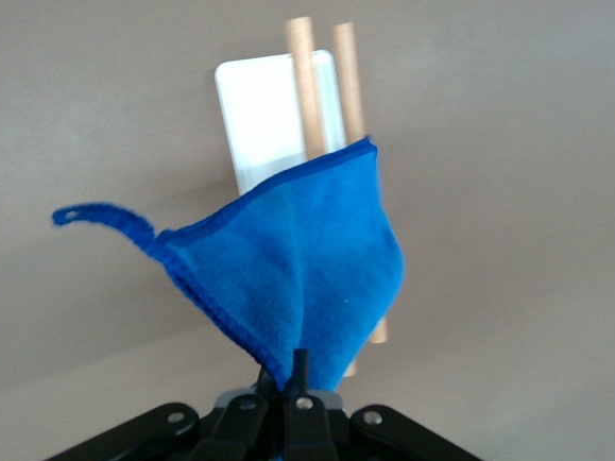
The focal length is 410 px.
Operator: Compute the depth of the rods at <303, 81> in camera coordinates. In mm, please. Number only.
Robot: 248
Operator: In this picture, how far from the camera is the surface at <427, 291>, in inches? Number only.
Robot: 18.6
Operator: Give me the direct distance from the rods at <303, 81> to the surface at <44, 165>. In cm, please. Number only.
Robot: 23.1
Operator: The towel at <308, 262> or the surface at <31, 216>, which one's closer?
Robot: towel at <308, 262>
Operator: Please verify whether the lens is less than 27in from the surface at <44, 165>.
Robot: Yes.
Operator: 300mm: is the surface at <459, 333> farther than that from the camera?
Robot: Yes.
